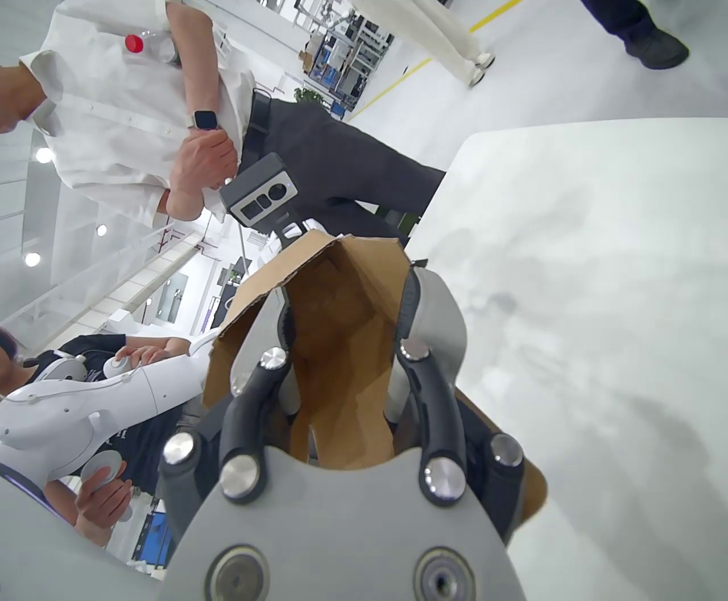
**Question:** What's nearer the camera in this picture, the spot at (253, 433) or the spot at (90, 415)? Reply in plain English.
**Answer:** Between the spot at (90, 415) and the spot at (253, 433), the nearer to the camera turns out to be the spot at (253, 433).

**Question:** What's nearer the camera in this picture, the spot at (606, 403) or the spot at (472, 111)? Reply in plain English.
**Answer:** Between the spot at (472, 111) and the spot at (606, 403), the nearer to the camera turns out to be the spot at (606, 403).

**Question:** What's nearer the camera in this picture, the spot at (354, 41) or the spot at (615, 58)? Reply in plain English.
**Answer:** Between the spot at (615, 58) and the spot at (354, 41), the nearer to the camera turns out to be the spot at (615, 58).

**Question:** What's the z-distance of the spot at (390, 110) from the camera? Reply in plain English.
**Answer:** The picture puts the spot at (390, 110) at a depth of 304.8 centimetres.

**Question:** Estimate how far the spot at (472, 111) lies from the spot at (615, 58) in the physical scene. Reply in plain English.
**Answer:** Measured point to point, the spot at (615, 58) and the spot at (472, 111) are 82.3 centimetres apart.

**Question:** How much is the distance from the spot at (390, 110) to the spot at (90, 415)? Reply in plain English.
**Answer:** The distance of the spot at (390, 110) from the spot at (90, 415) is about 357.8 centimetres.

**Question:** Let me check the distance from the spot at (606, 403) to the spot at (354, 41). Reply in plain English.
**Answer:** A straight line from the spot at (606, 403) to the spot at (354, 41) would be 531.2 centimetres long.

